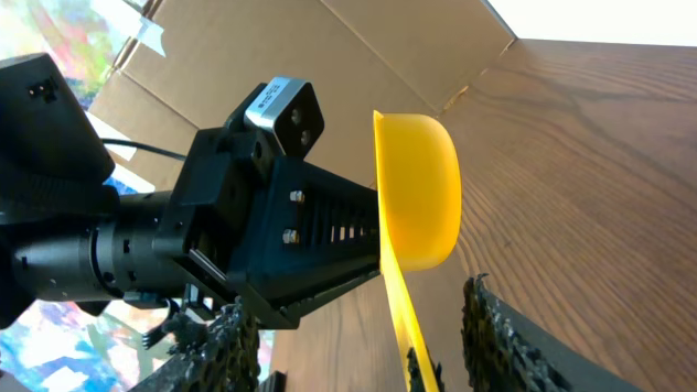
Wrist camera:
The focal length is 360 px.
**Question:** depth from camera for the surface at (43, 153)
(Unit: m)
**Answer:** about 0.144 meters

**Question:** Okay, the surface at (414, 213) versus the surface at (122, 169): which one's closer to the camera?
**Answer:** the surface at (414, 213)

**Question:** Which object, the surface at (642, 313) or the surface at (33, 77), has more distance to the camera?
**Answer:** the surface at (642, 313)

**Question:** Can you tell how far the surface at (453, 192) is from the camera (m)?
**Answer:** about 0.120 meters

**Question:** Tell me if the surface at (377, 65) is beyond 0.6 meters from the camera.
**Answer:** yes

